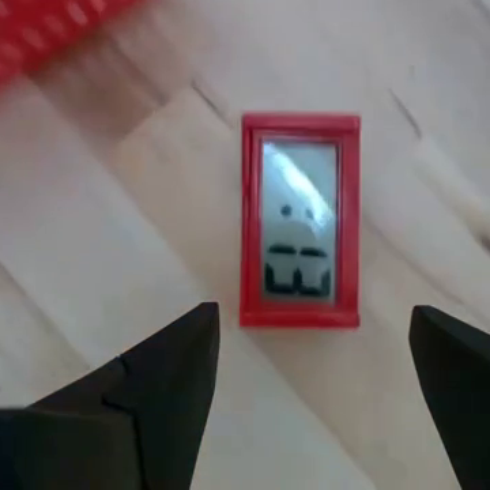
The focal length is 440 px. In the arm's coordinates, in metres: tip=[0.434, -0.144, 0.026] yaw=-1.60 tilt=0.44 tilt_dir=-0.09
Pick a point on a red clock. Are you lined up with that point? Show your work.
Red clock: at (301, 219)
Going straight down, the gripper lands at: (309, 315)
Offset right in the image: about -0.003 m
Offset up in the image: about 0.030 m
Image right, in the arm's axes = (cos(yaw), sin(yaw)) = (cos(-1.60), sin(-1.60)) = (-0.029, -1.000)
Image up, in the arm's axes = (-sin(yaw), cos(yaw)) = (1.000, -0.029)
Move = offset right * image right + offset up * image up = -0.003 * (-0.029, -1.000) + 0.030 * (1.000, -0.029) = (0.030, 0.002) m
New position = tip + move = (0.434, -0.144) + (0.030, 0.002) = (0.464, -0.142) m
Distance to move = sqrt(0.030^2 + 0.002^2) = 0.030 m
Lined up (within 0.02 m)? 0.030 >= 0.02, so no
